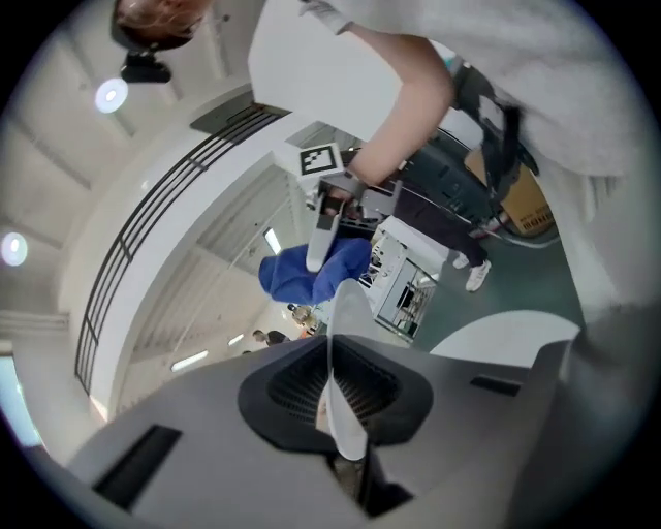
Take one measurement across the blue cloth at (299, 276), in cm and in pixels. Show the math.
Actual size ≈ 14.8 cm
Opposite edges: (260, 283), (367, 264)
Size in pixels = sqrt((367 - 260)^2 + (283 - 264)^2) = 109 px
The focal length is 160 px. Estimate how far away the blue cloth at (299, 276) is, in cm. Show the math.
Depth = focal length * actual size / size in pixels = 160 * 14.8 / 109 = 21.7 cm
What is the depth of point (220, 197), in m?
1.361
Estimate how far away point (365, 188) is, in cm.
20.2
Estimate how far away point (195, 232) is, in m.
1.303
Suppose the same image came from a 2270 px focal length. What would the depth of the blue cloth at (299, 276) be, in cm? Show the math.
Depth = focal length * actual size / size in pixels = 2270 * 14.8 / 109 = 308.2 cm
